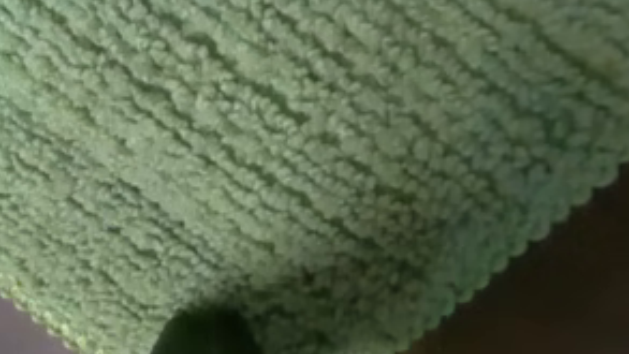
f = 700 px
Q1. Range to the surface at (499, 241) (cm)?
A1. 8.3

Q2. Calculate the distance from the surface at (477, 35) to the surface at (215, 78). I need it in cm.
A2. 2.8

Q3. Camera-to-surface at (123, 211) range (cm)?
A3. 8.8

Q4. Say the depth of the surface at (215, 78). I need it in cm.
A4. 7.8

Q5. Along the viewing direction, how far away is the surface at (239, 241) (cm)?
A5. 8.7

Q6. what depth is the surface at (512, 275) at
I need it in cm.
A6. 8.5

